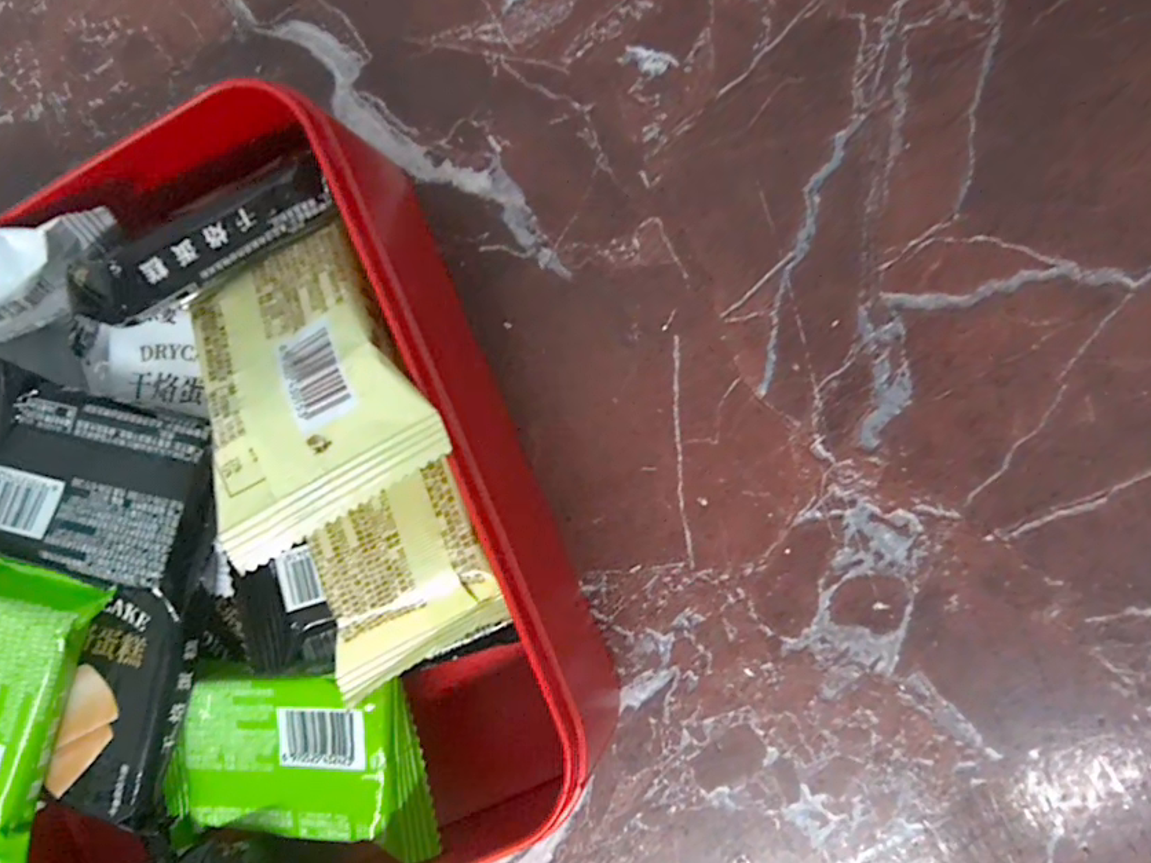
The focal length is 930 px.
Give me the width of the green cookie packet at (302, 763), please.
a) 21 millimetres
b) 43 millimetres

b)

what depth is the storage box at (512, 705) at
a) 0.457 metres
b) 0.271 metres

b)

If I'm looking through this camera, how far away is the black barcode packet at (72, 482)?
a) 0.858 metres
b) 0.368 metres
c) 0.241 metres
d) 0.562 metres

c)

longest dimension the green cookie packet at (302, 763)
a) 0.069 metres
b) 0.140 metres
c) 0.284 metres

a)

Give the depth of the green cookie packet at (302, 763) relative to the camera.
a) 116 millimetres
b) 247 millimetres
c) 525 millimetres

b)

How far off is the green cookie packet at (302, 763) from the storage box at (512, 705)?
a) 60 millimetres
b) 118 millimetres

a)

